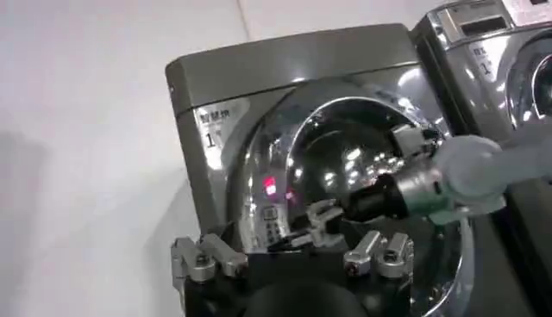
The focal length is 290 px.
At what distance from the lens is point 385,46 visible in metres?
0.74

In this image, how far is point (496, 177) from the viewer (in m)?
0.36

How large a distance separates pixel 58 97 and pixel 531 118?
1.78m

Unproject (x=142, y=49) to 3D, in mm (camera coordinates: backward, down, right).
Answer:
(-1463, -566, -680)

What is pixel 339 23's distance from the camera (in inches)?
69.71

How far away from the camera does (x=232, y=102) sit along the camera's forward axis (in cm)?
62.5

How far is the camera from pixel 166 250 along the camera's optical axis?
1.18m

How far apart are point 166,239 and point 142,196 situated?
0.21 metres

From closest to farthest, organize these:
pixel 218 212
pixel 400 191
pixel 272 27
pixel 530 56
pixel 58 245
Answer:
pixel 400 191 < pixel 218 212 < pixel 530 56 < pixel 58 245 < pixel 272 27

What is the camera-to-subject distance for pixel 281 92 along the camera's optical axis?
64.5 cm

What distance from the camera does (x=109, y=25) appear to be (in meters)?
1.47

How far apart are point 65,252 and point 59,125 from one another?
1.838ft

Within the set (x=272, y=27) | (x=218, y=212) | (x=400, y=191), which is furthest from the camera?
(x=272, y=27)

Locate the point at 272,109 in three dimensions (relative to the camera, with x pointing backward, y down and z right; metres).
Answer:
(-0.611, -0.105, -0.004)

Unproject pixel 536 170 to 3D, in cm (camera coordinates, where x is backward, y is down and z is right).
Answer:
(-33.9, 1.4, 31.4)

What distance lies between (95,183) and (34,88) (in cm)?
54.7

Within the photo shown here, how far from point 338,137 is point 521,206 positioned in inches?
20.21

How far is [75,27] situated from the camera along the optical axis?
1.43m

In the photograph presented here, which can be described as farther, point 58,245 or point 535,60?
point 58,245

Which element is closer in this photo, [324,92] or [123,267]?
[324,92]

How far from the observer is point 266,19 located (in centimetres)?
167.6

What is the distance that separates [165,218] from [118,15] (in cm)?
111.6
